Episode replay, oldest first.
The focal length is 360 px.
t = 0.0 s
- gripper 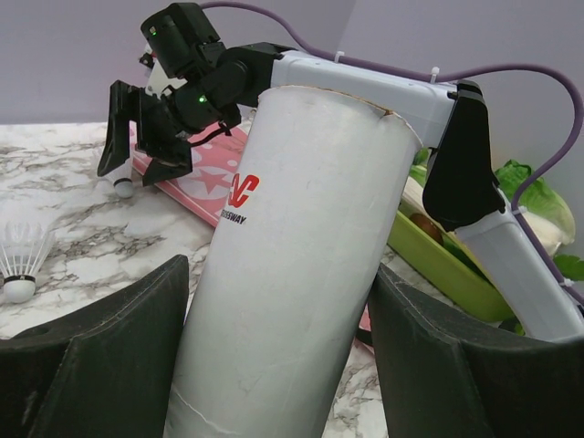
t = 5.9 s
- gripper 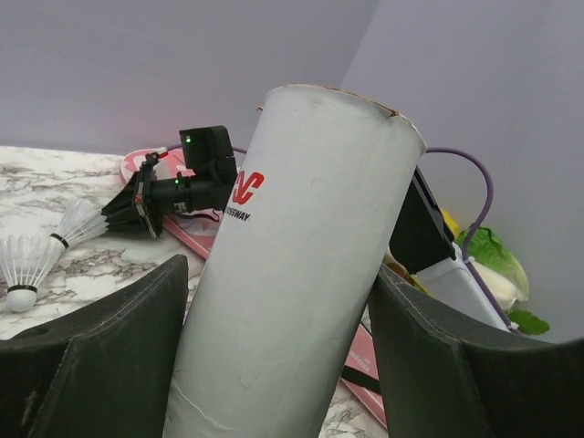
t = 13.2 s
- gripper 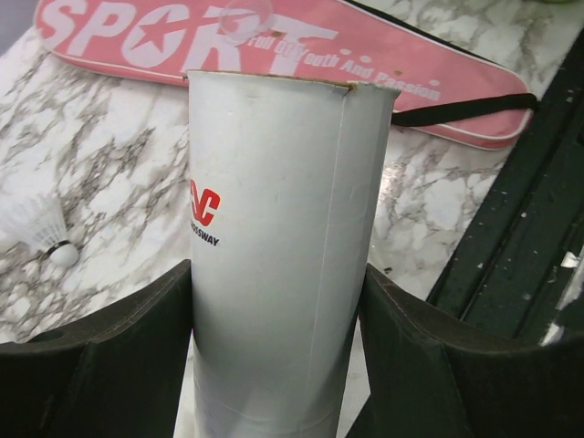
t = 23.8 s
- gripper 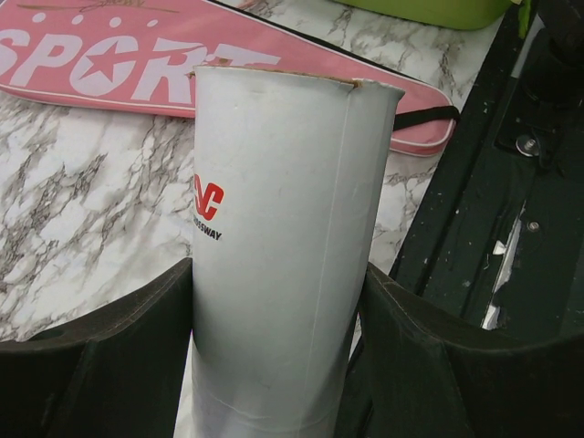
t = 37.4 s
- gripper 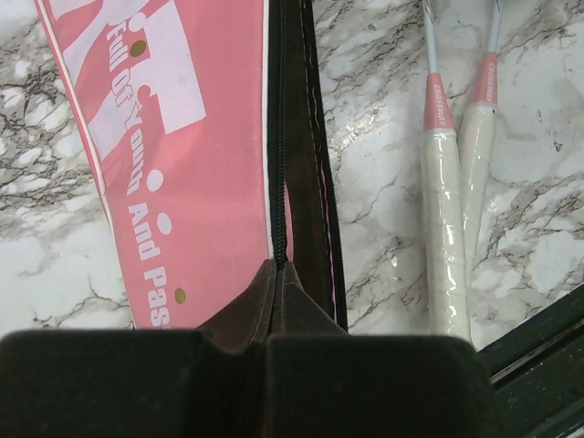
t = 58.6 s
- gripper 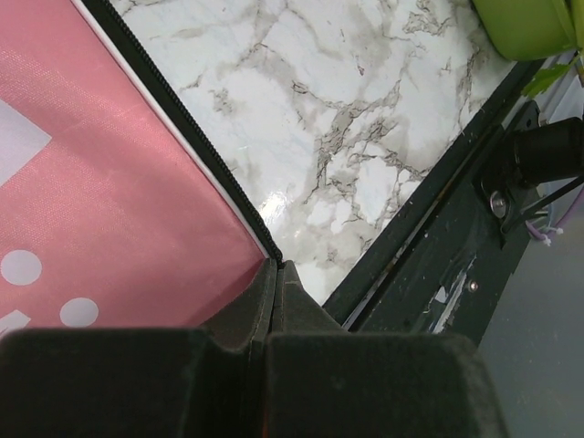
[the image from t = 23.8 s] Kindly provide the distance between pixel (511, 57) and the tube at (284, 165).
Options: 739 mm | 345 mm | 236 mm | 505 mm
505 mm

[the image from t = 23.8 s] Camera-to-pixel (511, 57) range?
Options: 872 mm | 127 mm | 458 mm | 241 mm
458 mm

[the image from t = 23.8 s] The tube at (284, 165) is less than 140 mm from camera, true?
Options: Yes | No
Yes

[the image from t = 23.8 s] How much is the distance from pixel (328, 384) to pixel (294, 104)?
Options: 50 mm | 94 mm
94 mm

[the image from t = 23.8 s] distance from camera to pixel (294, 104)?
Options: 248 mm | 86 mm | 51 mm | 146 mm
86 mm

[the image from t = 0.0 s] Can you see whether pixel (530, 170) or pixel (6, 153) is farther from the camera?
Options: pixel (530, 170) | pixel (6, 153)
pixel (530, 170)

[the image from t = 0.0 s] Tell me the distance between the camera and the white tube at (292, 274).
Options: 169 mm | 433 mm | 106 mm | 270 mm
106 mm

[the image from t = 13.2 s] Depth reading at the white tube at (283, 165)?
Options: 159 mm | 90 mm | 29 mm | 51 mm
90 mm

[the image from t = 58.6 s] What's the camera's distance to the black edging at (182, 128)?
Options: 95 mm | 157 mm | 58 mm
157 mm

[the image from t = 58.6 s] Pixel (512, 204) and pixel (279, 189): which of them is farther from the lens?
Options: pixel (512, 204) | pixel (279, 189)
pixel (512, 204)

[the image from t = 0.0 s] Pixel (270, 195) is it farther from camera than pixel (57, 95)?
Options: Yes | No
No

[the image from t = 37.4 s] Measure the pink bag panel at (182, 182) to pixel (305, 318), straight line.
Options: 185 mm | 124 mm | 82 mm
185 mm

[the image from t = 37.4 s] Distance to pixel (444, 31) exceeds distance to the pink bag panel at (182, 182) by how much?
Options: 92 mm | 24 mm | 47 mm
47 mm

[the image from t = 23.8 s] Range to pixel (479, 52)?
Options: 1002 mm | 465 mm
465 mm

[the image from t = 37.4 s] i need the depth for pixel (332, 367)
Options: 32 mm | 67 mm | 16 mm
32 mm

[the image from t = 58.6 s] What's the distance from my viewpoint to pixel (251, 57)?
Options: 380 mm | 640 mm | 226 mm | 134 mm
226 mm

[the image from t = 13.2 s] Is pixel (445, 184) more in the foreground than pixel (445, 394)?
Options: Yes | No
No

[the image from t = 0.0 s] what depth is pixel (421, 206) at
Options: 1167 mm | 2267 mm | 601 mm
601 mm

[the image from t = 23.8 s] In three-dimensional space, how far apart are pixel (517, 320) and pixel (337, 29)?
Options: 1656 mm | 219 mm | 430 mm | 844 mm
430 mm

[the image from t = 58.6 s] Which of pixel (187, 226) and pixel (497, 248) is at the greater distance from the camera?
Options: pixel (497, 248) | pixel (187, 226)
pixel (497, 248)

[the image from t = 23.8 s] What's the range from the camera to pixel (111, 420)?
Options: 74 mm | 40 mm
74 mm

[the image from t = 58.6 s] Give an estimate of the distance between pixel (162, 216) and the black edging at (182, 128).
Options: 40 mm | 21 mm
40 mm

